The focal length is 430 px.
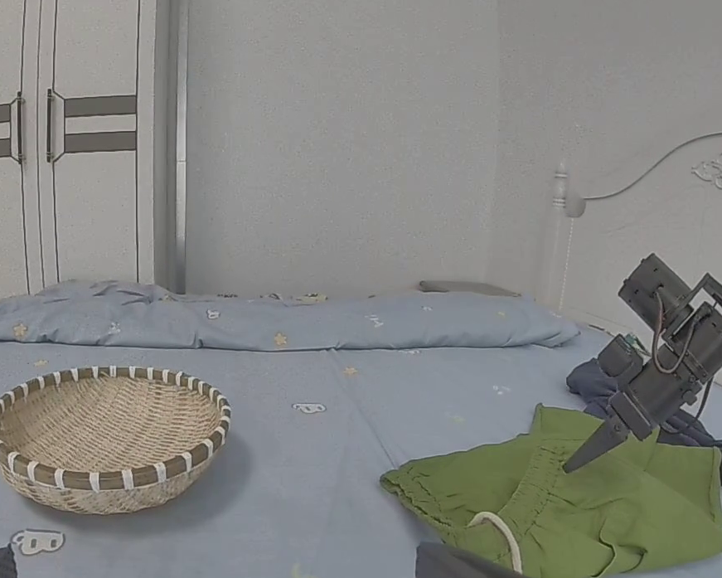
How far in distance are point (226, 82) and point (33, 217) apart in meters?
1.036

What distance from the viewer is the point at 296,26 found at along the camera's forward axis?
1817 mm

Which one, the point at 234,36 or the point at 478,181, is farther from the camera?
the point at 478,181

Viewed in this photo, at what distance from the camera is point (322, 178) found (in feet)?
6.499

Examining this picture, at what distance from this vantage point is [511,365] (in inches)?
39.80

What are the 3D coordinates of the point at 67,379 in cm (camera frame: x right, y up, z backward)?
(-37.9, -11.6, -46.6)

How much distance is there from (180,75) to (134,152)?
2.151 feet

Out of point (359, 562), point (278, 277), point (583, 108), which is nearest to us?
point (359, 562)

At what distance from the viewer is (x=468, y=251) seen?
230.8 cm

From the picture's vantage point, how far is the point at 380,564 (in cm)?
34.9

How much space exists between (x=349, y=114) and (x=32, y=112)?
52.77 inches

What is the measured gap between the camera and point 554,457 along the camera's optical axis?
472 mm

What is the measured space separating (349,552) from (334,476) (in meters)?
0.125

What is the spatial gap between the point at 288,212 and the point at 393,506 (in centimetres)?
166.4

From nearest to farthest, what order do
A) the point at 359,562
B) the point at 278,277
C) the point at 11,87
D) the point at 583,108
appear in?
the point at 359,562 → the point at 11,87 → the point at 583,108 → the point at 278,277

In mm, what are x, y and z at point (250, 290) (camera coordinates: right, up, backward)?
(-500, -3, -1948)

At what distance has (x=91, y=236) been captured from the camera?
1218 mm

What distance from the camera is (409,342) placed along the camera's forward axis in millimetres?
1049

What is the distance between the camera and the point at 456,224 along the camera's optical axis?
225.7 centimetres

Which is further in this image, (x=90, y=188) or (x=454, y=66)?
(x=454, y=66)

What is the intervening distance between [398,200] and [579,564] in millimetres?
1907

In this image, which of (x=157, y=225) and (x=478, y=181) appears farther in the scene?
(x=478, y=181)

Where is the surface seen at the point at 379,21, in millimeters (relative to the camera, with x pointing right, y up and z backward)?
(150, 1256, -1943)
